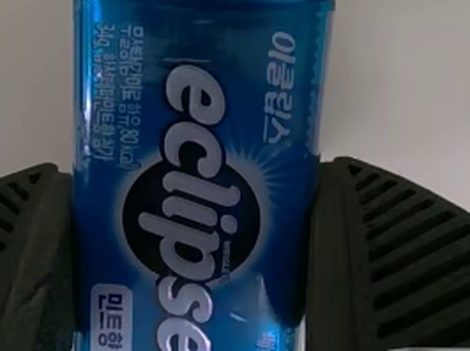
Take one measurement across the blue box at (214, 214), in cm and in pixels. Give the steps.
Physical size: about 3.7 cm
Endpoints: (73, 205), (305, 220)
Apparent size = sqrt((305 - 73)^2 + (220 - 205)^2) = 232 px
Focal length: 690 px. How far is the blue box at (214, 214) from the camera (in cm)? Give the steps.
Depth = focal length * physical size / apparent size = 690 * 3.7 / 232 = 11.0 cm
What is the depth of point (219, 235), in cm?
11.0
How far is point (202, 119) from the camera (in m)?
0.107
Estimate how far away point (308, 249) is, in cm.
11.3
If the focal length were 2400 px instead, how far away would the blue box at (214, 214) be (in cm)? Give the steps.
Depth = focal length * physical size / apparent size = 2400 * 3.7 / 232 = 38.3 cm
